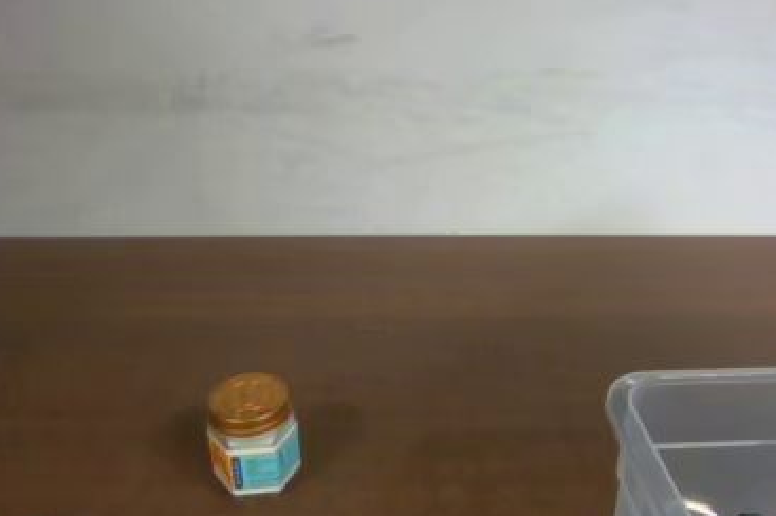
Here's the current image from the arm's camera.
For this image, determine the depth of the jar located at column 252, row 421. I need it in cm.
About 32.4 centimetres.
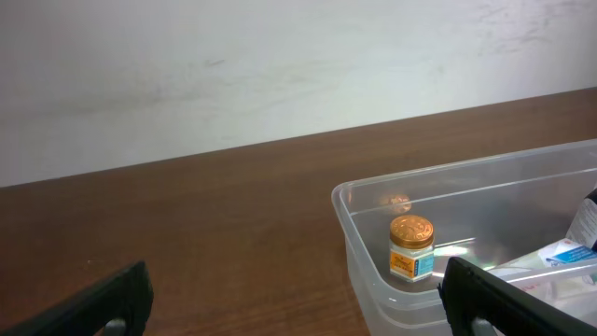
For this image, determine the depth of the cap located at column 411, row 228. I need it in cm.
About 28.2 centimetres.
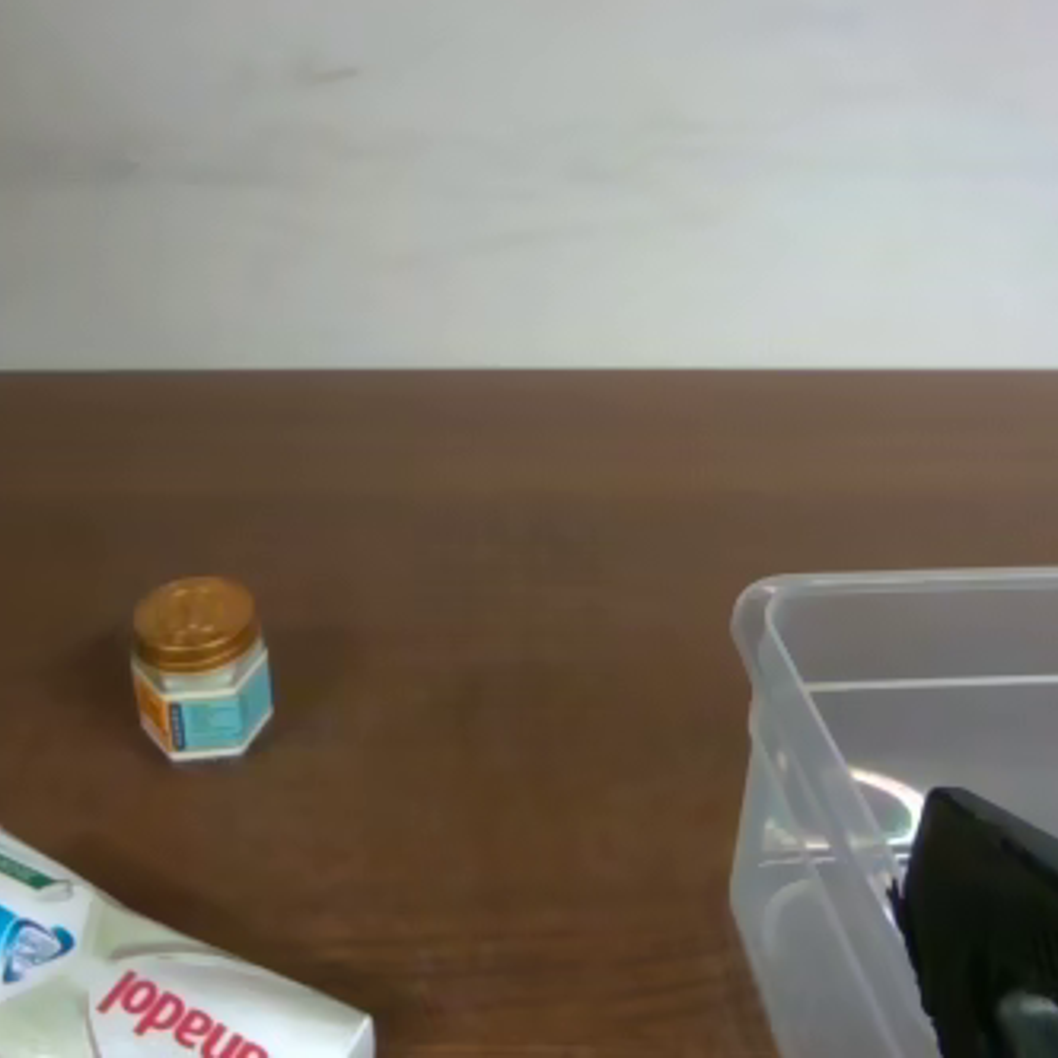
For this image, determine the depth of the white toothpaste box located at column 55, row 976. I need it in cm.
About 23.9 centimetres.
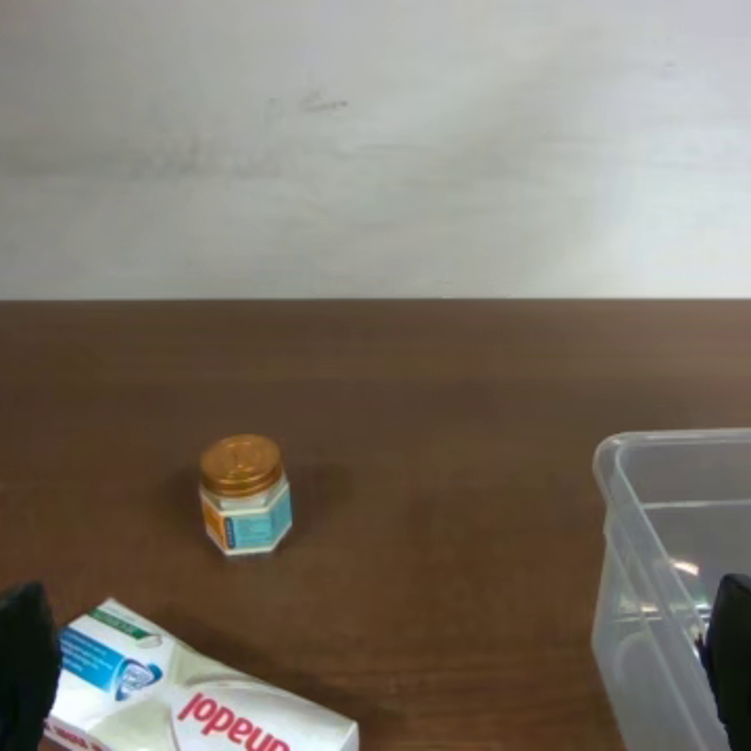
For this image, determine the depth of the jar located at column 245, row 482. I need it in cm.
About 32.4 centimetres.
